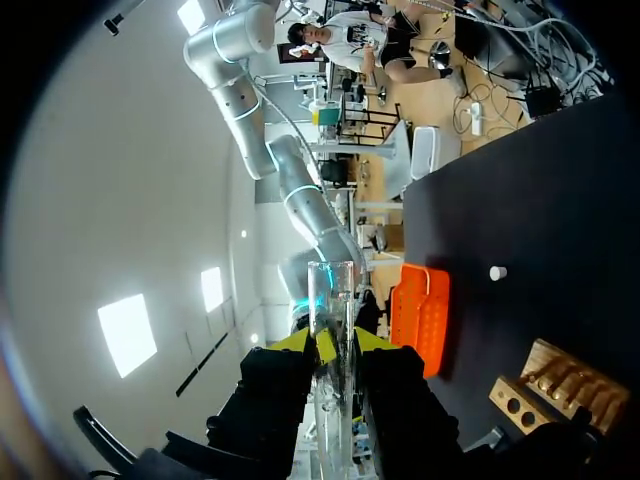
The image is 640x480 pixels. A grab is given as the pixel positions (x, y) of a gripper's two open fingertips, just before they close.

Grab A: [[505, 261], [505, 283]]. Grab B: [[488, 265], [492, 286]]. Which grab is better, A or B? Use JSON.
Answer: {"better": "A", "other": "misses"}

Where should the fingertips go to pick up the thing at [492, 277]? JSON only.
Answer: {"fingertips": [[500, 259], [502, 285]]}

